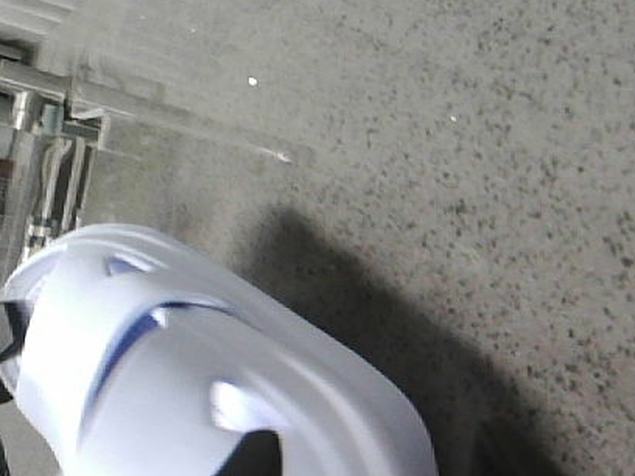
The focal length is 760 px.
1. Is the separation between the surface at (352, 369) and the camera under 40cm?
Yes
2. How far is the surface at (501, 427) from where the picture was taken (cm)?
22.2cm
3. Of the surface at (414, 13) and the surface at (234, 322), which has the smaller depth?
The surface at (234, 322)
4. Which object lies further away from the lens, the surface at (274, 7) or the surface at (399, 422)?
The surface at (274, 7)
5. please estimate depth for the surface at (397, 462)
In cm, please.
20.0cm
